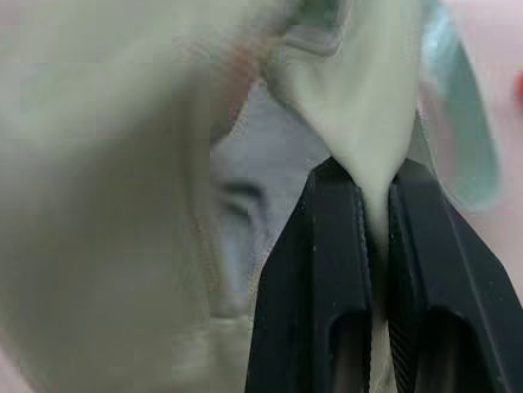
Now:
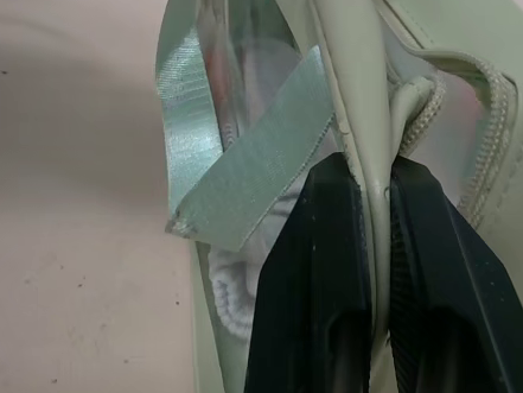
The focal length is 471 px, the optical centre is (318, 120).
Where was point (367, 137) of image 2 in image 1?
moved
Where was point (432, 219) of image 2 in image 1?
on the gripper
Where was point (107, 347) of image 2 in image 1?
out of view
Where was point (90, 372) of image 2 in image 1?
out of view
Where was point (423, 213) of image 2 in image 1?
on the gripper
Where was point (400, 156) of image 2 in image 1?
on the gripper
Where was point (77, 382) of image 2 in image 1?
out of view
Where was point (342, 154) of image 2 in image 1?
on the gripper
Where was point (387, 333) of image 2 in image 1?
on the gripper
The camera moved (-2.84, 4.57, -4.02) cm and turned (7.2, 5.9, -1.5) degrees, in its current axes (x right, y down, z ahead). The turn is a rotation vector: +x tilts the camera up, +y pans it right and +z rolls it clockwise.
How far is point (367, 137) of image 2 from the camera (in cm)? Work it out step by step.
Same point in image 1: it moved, so can't triangulate
Depth ~ 8.2 cm
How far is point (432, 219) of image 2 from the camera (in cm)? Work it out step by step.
Same point in image 1: it moves with the camera, so can't triangulate
Depth ~ 7.0 cm
